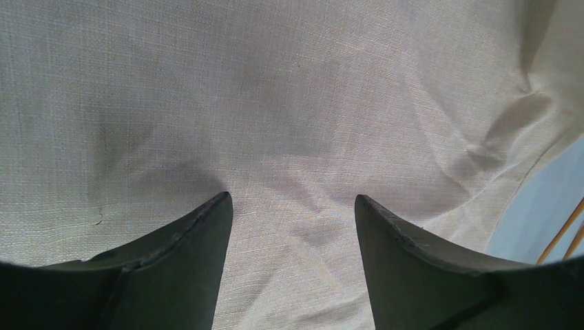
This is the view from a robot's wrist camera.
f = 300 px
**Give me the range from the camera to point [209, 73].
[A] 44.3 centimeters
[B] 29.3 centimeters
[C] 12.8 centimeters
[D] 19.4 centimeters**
[C]

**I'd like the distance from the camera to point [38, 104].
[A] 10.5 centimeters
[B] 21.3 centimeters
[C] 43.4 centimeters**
[A]

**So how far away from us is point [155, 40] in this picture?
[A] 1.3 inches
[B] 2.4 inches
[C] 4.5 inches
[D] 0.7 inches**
[C]

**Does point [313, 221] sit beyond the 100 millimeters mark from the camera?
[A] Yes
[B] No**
[A]

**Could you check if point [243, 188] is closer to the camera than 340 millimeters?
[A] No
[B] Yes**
[B]

